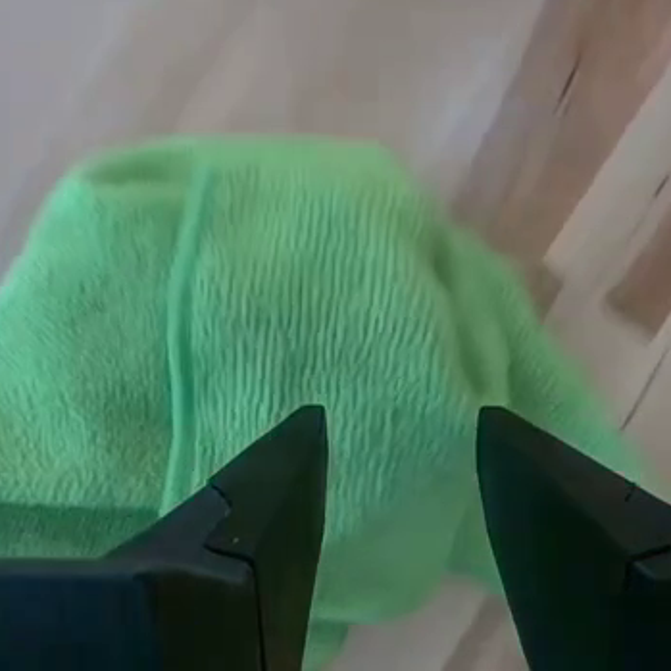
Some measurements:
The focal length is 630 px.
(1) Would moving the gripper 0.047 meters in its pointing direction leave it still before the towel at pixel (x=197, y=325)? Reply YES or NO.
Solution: NO
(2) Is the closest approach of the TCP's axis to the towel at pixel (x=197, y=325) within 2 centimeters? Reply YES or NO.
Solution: NO
